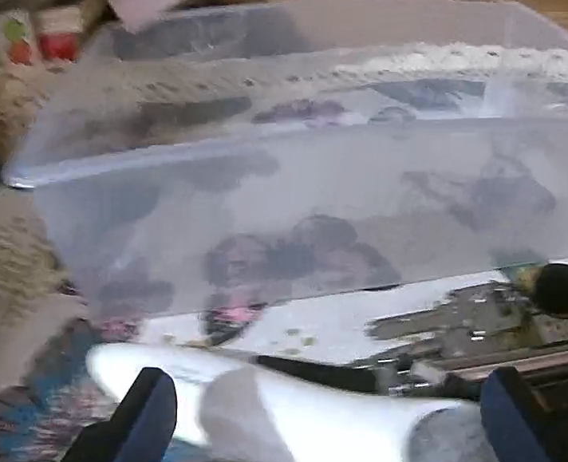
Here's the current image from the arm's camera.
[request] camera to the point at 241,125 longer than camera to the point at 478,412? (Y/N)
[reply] Y.
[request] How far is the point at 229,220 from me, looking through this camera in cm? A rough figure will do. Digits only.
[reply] 16
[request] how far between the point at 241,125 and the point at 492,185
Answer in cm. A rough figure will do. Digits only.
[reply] 17
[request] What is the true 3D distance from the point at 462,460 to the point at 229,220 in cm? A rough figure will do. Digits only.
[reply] 10
